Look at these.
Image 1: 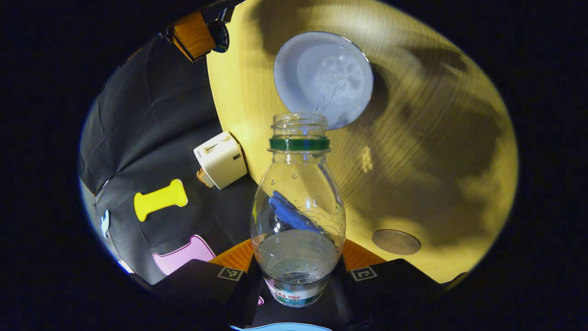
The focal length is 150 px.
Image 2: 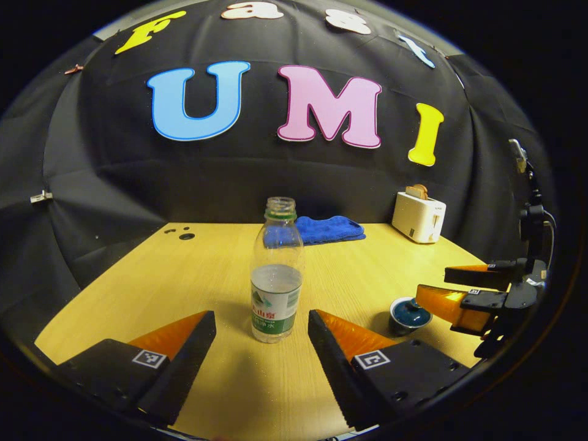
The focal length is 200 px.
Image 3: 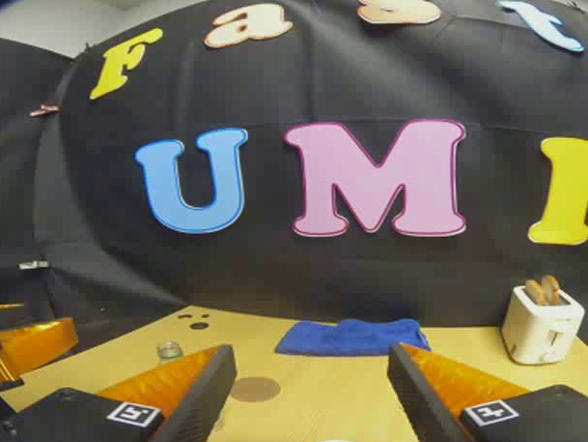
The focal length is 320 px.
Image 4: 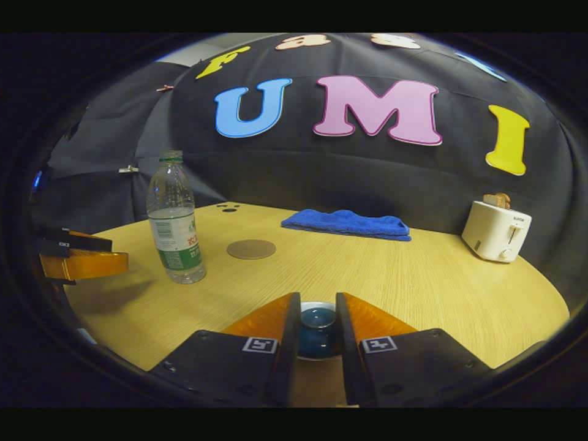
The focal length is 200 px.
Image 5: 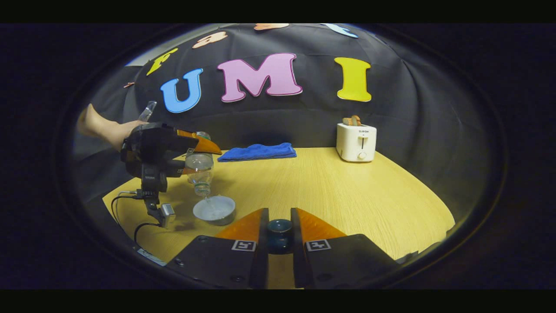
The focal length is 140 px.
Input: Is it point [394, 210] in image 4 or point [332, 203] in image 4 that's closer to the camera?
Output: point [394, 210] in image 4
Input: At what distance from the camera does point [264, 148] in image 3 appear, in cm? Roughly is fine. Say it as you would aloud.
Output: seventy-one centimetres
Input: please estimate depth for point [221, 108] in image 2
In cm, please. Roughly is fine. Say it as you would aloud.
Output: forty-four centimetres
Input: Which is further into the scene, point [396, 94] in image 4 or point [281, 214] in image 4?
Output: point [281, 214] in image 4
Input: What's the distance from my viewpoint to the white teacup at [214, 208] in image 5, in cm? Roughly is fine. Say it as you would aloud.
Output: twenty-five centimetres
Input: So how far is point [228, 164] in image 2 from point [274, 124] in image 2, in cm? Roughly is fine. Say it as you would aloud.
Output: nineteen centimetres
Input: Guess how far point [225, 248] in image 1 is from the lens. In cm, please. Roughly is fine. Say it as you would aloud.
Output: thirty-six centimetres
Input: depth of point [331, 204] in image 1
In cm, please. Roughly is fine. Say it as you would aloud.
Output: eight centimetres
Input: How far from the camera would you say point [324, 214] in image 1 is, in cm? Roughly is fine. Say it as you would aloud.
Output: eight centimetres
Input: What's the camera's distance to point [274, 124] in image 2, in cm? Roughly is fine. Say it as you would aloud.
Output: fifty centimetres
